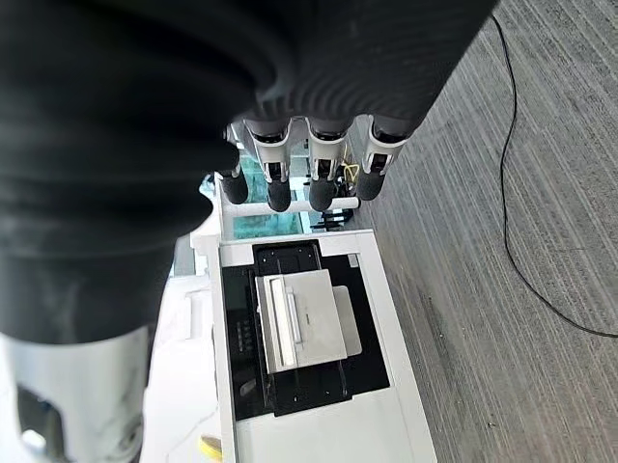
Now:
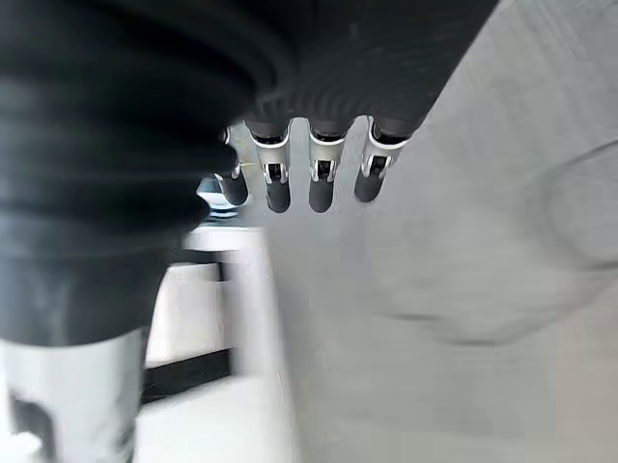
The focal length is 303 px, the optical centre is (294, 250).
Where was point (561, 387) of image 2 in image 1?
out of view
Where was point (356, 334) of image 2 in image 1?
[537, 372]
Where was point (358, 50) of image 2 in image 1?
on the gripper
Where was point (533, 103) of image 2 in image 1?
out of view
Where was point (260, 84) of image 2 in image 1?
on the gripper
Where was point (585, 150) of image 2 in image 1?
out of view
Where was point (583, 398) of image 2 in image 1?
out of view
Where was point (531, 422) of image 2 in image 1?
out of view
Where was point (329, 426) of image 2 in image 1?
out of view
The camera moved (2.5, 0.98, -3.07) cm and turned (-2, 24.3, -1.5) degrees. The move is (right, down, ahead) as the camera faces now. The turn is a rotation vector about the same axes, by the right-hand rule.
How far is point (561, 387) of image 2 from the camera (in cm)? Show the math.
In image 1: out of view, so can't triangulate
Depth by eye ≈ 52.8 cm
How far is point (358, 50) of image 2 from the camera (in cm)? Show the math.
In image 1: it moves with the camera, so can't triangulate
Depth by eye ≈ 7.1 cm
